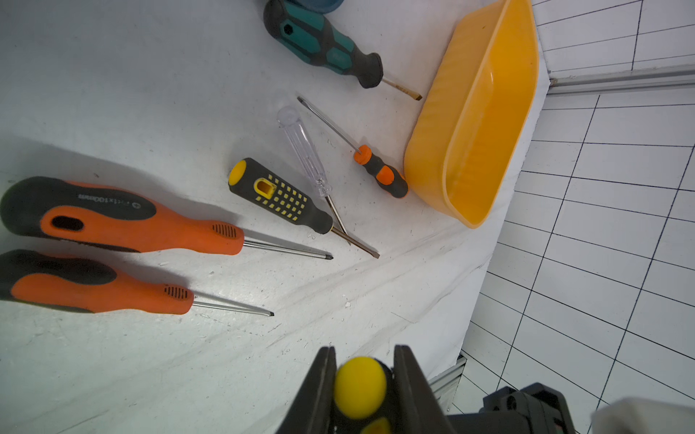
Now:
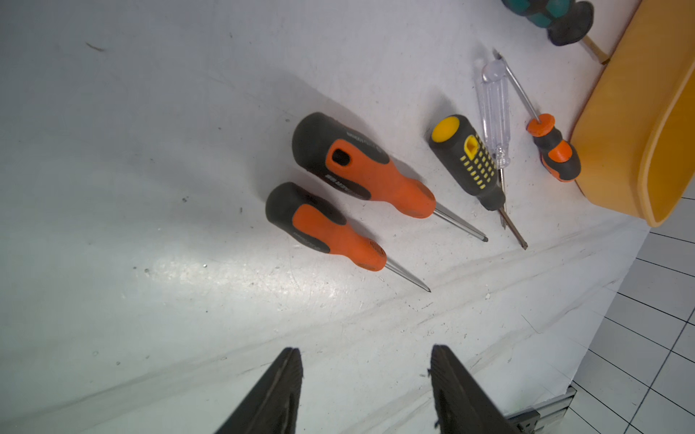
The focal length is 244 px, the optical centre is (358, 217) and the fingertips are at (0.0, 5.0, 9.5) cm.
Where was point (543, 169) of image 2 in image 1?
[380, 189]
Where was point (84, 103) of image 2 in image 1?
out of view
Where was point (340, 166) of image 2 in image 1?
[69, 232]
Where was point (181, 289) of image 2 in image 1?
out of view
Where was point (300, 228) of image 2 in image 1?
[29, 298]
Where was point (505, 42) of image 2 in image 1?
[309, 85]
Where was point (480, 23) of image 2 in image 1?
[274, 70]
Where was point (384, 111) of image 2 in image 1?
[165, 158]
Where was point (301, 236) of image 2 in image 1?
[39, 305]
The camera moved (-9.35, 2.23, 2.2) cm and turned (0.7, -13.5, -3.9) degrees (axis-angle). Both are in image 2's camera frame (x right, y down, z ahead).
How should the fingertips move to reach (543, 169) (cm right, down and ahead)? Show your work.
Same point in image 1: (380, 189)
Lens distortion: small
Corrected for the turn = (380, 189) rotated by (-0.7, 13.5, 3.9) degrees = (442, 194)
Shift in x = 442 - 543 = -101 px
Pixels from centre = 442 - 358 = 84 px
Depth = (focal length * move right - pixels from centre * move ahead) / shift = (244 * (-9.35) - 84 * 2.2) / (-101) = (-2281.4 - 184.8) / (-101) = -2466.2 / (-101) = 24.4 cm
Right of the camera ~ 18.4 cm
Down from the camera ~ -4.5 cm
Offset = (right, down, depth) - fingertips = (18.4, -4.5, 24.4) - (0.0, 5.0, 9.5) = (18.4, -9.5, 14.9) cm
Between the fingers? no
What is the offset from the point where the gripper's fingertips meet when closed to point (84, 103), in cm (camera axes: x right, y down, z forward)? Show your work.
Same point in image 1: out of view, so can't triangulate
Depth ~ 9.1 cm
Right of the camera ~ -10.3 cm
Down from the camera ~ -4.0 cm
Offset = (right, down, depth) - fingertips = (-10.3, -4.0, 9.1) - (0.0, 5.0, 9.5) = (-10.3, -9.0, -0.4) cm
Between the fingers? no
